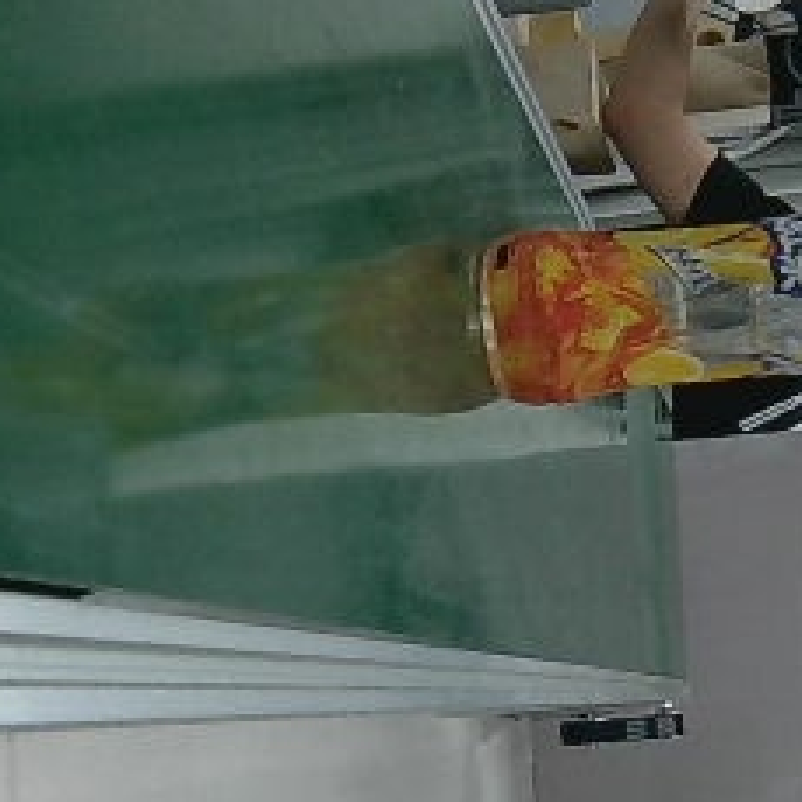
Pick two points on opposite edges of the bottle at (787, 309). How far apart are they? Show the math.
Actual size ≈ 5.6 cm
Edges: (779, 218), (794, 372)
Size in pixels = sqrt((794 - 779)^2 + (372 - 218)^2) = 155 px
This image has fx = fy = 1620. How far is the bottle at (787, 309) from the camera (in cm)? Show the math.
Depth = focal length * actual size / size in pixels = 1620 * 5.6 / 155 = 58.5 cm
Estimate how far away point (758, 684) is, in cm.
174.3
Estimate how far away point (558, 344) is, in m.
0.576
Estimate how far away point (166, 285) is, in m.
0.282
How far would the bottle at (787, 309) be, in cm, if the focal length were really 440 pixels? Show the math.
Depth = focal length * actual size / size in pixels = 440 * 5.6 / 155 = 15.9 cm
